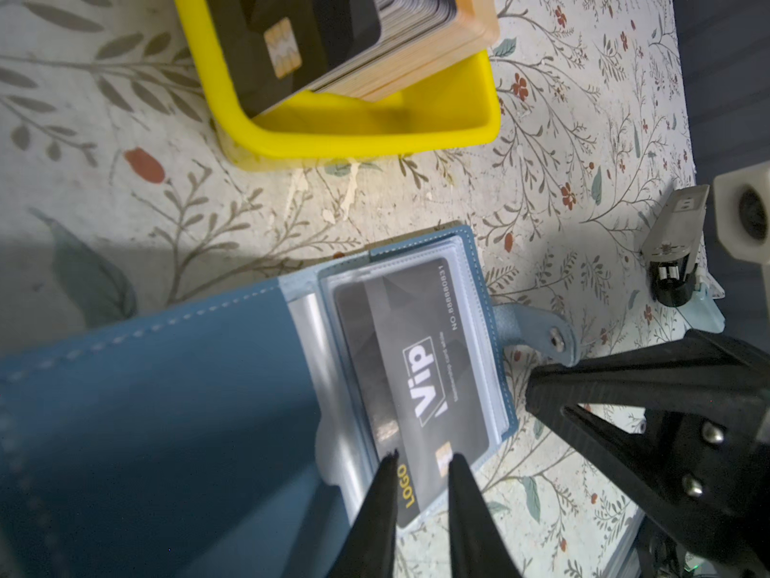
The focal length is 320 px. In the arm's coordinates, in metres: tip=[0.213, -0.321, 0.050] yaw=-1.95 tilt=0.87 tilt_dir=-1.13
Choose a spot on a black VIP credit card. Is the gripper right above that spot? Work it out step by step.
Black VIP credit card: at (410, 361)
Going straight down, the gripper lands at: (389, 456)
Offset right in the image: about 0.008 m
Offset up in the image: about 0.029 m
Image right, in the arm's axes = (cos(yaw), sin(yaw)) = (cos(-1.95), sin(-1.95)) = (-0.370, -0.929)
Image up, in the arm's axes = (-sin(yaw), cos(yaw)) = (0.929, -0.370)
Move = offset right * image right + offset up * image up = 0.008 * (-0.370, -0.929) + 0.029 * (0.929, -0.370) = (0.024, -0.018) m
New position = tip + move = (0.213, -0.321) + (0.024, -0.018) = (0.237, -0.339) m
Length of the move = sqrt(0.024^2 + (-0.018)^2) = 0.030 m
Lined up (within 0.02 m)? 0.030 >= 0.02, so no
